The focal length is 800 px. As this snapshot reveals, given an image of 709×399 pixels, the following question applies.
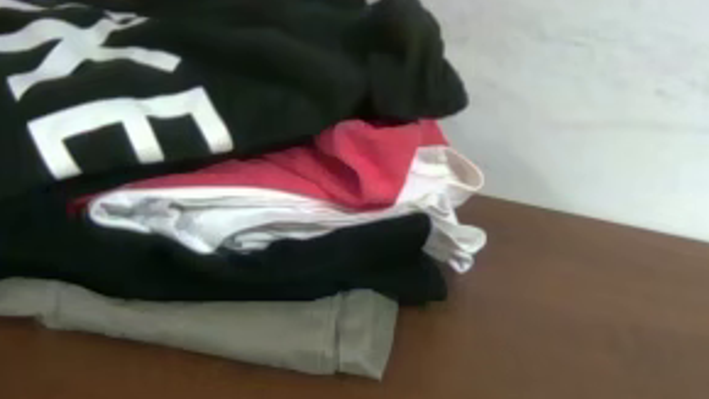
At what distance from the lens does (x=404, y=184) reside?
1.414ft

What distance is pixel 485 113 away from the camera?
60.8 centimetres

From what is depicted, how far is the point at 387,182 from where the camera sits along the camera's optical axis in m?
0.425

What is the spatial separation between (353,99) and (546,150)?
249mm

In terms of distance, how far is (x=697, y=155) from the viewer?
0.576 metres

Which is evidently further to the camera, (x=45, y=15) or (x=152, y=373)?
(x=45, y=15)

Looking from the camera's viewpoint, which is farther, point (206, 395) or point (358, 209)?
point (358, 209)

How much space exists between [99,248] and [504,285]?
0.243 m

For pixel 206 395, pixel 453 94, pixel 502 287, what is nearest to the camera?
pixel 206 395

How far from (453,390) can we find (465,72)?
11.01 inches

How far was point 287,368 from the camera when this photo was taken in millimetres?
401

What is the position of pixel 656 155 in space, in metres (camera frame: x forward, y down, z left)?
(0.584, -0.034, -0.229)

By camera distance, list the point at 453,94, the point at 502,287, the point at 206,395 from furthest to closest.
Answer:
the point at 502,287 → the point at 453,94 → the point at 206,395

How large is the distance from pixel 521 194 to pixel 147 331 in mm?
330

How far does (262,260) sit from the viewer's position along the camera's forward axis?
0.418m

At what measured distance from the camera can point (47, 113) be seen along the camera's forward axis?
1.315ft

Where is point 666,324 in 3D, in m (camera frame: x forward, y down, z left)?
(0.479, 0.078, -0.198)

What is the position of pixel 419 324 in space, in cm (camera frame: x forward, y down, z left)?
(45.3, 7.2, -3.8)

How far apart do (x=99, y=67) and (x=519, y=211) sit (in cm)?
32.7

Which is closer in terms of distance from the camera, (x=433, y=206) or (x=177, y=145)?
(x=177, y=145)

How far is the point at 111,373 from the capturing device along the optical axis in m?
0.391

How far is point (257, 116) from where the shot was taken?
1.345 ft

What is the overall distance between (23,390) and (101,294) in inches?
2.39
